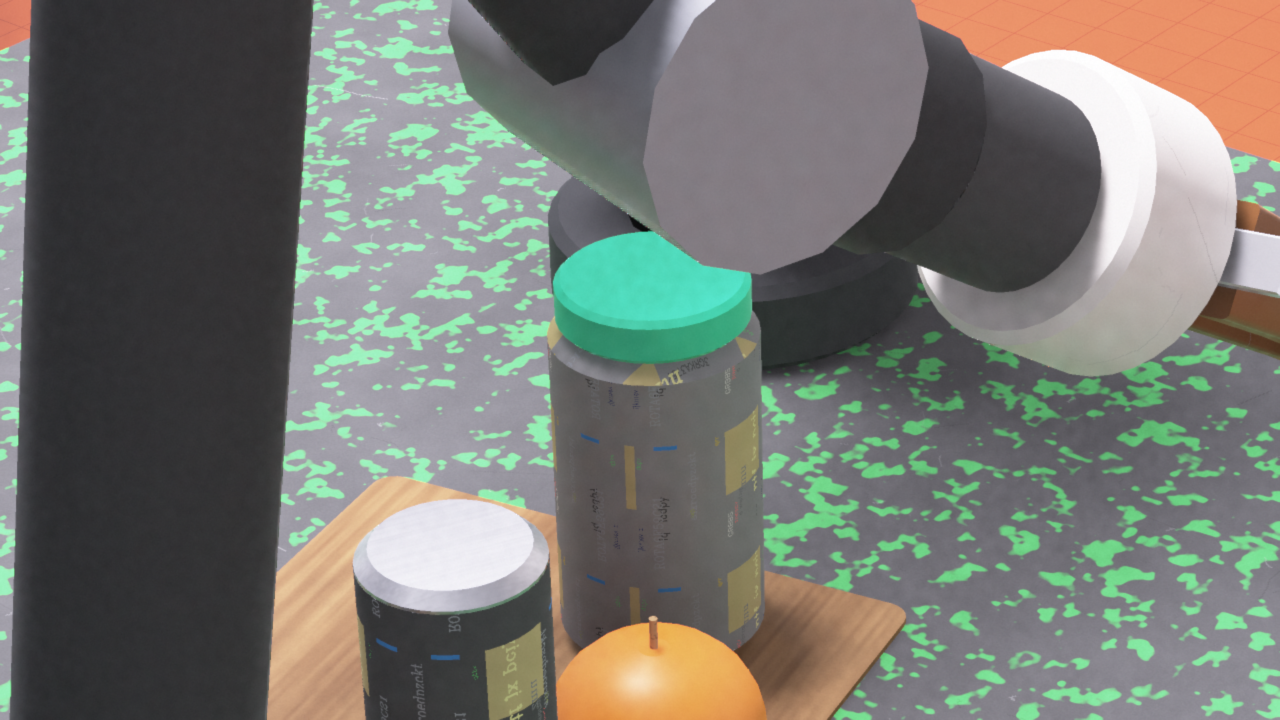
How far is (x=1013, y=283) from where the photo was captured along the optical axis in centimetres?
83.6

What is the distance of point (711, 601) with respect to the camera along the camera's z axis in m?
1.119

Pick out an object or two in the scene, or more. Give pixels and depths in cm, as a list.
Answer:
- jar [656, 442]: 108.5 cm

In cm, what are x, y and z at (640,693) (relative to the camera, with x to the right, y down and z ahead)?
(0.0, 9.6, 102.9)

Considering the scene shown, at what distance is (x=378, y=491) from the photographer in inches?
48.62

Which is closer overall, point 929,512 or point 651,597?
point 651,597

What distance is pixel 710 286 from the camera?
1086 millimetres

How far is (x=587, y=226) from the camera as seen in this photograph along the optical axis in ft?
4.363

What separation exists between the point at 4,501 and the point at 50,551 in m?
0.519

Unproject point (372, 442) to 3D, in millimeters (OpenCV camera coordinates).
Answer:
(-95, 29, 1267)

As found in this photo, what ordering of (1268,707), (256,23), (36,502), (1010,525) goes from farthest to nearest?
(1010,525)
(1268,707)
(36,502)
(256,23)

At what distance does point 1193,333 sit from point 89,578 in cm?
67.1

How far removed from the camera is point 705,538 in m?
1.107

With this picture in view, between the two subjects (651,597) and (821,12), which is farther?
(651,597)

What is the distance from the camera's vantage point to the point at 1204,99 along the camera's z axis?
10.191 ft

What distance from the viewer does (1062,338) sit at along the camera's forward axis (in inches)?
33.04

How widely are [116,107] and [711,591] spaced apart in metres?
0.466

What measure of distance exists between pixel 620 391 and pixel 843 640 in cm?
12.9
